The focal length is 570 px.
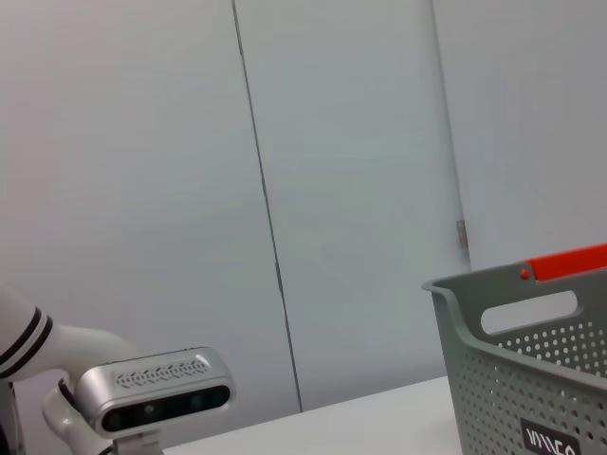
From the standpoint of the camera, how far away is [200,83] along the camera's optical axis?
0.86 m

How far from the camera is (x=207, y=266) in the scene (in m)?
0.88

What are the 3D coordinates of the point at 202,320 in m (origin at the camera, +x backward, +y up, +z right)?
(-0.881, -0.140, -0.164)

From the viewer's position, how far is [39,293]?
85.0 cm

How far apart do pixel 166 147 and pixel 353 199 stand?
0.29m

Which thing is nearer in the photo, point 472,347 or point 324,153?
point 472,347

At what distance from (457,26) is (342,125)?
219mm

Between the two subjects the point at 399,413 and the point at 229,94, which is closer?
the point at 399,413

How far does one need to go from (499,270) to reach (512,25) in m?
0.38

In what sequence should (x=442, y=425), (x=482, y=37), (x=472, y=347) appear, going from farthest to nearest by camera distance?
1. (x=482, y=37)
2. (x=442, y=425)
3. (x=472, y=347)

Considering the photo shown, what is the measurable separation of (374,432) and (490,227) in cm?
35.0

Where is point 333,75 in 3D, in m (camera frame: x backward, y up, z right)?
(-0.884, 0.238, 0.037)

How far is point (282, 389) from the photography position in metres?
0.90

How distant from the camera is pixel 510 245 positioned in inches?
32.37

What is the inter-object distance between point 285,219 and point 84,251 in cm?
30.2

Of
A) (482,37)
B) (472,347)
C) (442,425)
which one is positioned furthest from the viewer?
(482,37)

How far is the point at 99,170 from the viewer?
2.803 feet

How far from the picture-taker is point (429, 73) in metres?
0.90

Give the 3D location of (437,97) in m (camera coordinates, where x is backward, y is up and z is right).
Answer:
(-0.901, 0.208, 0.200)

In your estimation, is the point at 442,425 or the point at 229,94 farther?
the point at 229,94

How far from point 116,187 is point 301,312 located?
1.107 feet

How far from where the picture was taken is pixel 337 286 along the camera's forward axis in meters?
0.90

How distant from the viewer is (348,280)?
902mm
